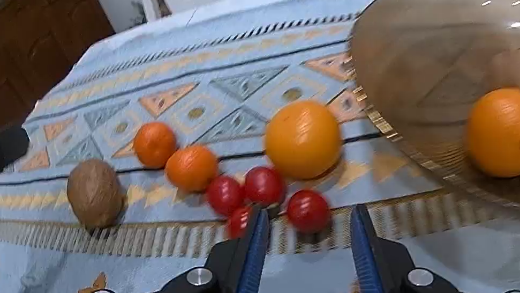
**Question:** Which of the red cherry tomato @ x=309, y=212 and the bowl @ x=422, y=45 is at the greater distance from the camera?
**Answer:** the bowl

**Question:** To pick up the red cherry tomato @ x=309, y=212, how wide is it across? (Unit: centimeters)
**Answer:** 2.6 cm

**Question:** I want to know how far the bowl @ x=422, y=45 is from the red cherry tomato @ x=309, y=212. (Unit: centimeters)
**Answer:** 19.1 cm

